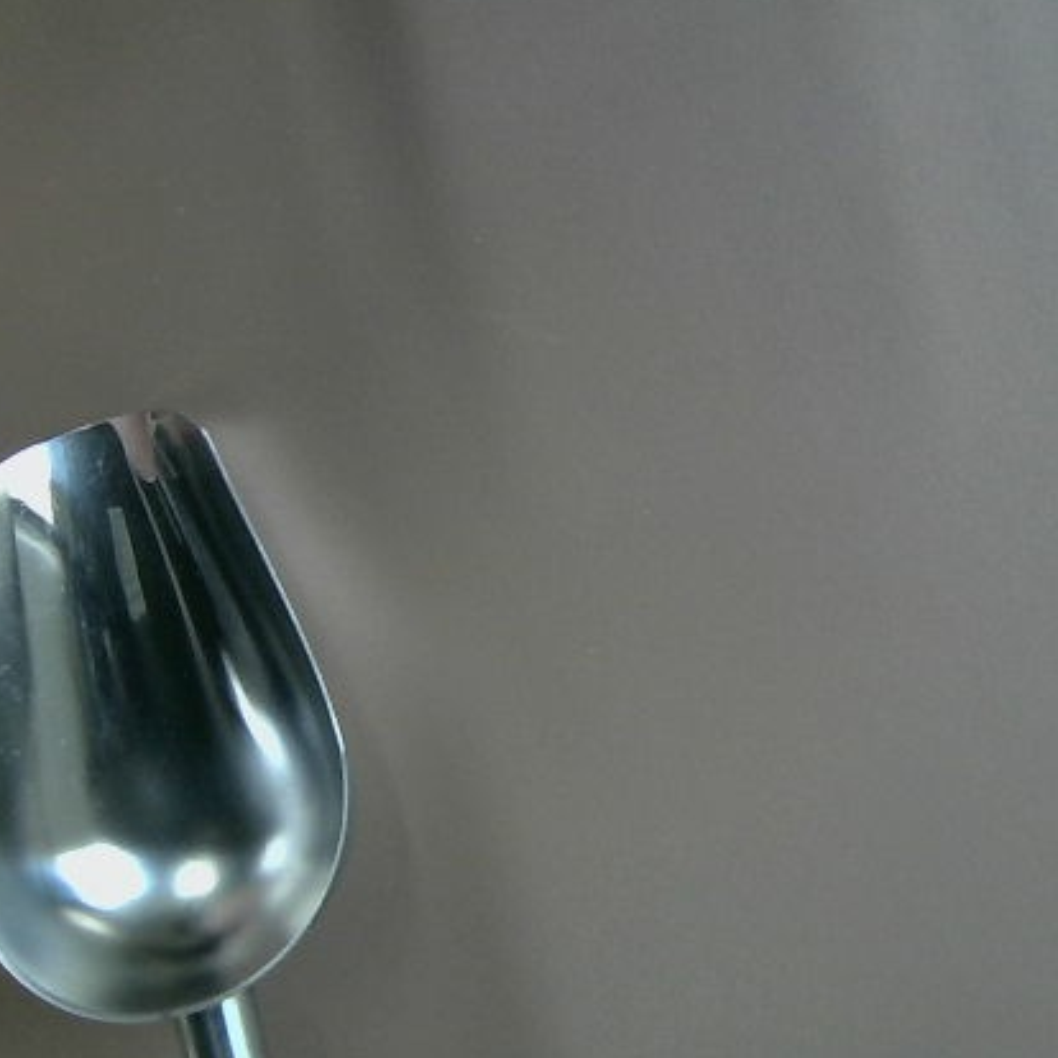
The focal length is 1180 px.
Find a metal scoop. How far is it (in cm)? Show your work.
Location: (149, 755)
Opposite edges: (146, 415), (146, 1018)
Apparent size = 1018 - 415 = 603 px
True size ≈ 14.7 cm
Distance = focal length · true size / apparent size = 1180 · 14.7 / 603 = 28.8 cm
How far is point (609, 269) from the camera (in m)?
0.317
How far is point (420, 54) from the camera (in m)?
0.315
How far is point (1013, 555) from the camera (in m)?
0.318
